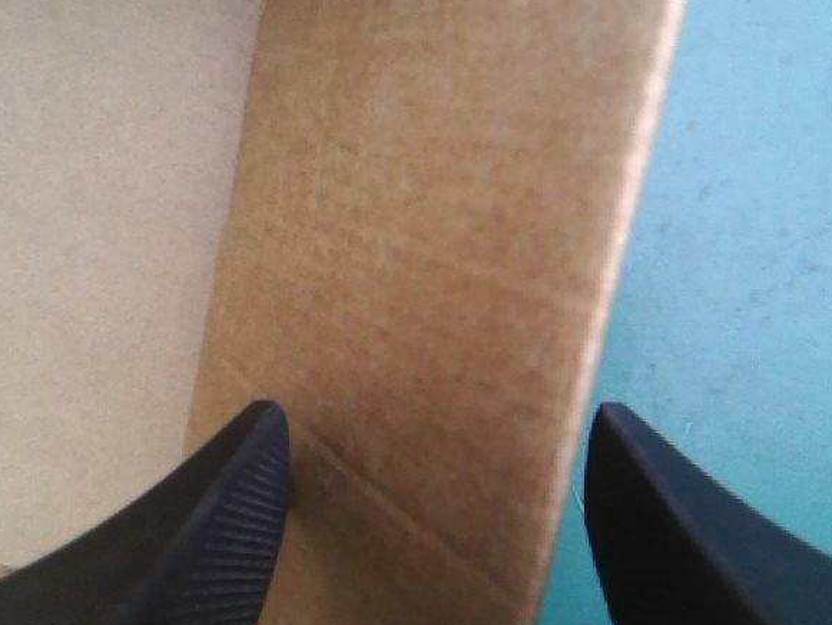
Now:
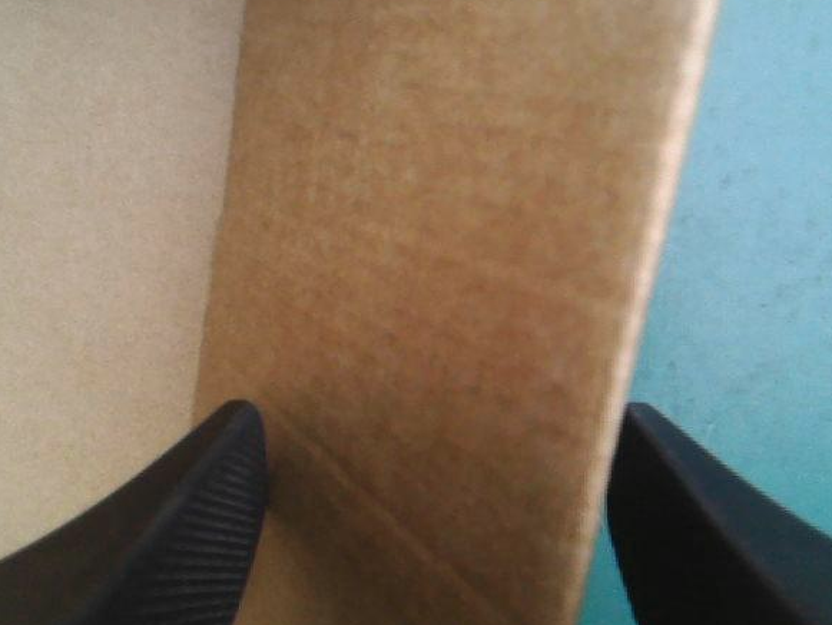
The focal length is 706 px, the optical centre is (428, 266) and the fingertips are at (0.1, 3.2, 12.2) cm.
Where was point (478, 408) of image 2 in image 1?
[462, 393]
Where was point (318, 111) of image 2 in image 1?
[321, 125]
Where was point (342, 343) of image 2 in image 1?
[339, 339]
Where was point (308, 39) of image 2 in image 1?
[314, 59]
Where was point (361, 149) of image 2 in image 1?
[360, 161]
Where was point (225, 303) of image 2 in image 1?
[227, 305]
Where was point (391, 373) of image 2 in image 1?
[383, 365]
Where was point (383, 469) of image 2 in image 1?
[374, 452]
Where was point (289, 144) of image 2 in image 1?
[294, 155]
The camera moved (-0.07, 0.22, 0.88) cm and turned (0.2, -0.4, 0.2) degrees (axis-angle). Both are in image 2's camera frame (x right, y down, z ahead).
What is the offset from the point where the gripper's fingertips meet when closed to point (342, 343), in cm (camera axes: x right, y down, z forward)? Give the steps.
Same point in image 1: (339, 339)
Lens distortion: small
Without the rotation = (339, 339) rotated by (-0.2, 0.4, -0.2) degrees = (344, 342)
Disparity in x = 344 - 342 = 2 px, too small to triangulate
Depth ≈ 11.6 cm
Right of the camera = (x - centre x) · depth / focal length = (342 - 428) · 11.6 / 706 = -1.4 cm
Down from the camera = (y - centre y) · depth / focal length = (343 - 266) · 11.6 / 706 = 1.3 cm
From the fingertips = (right, down, depth) - fingertips = (-1.4, 1.3, 11.6) - (0.1, 3.2, 12.2) = (-1.5, -1.9, -0.6) cm
Would the fingertips close on that exact spot? no
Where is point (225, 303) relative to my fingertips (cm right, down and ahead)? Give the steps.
Same point in image 1: (227, 305)
Lens distortion: small
Without the rotation = (227, 305) rotated by (-0.2, 0.4, -0.2) degrees = (232, 308)
Disparity in x = 232 - 225 = 7 px, too small to triangulate
Depth ≈ 16.6 cm
Right of the camera = (x - centre x) · depth / focal length = (225 - 428) · 16.6 / 706 = -4.8 cm
Down from the camera = (y - centre y) · depth / focal length = (303 - 266) · 16.6 / 706 = 0.9 cm
From the fingertips = (right, down, depth) - fingertips = (-4.8, 0.9, 16.6) - (0.1, 3.2, 12.2) = (-4.9, -2.3, 4.4) cm
Would the fingertips close on that exact spot? no
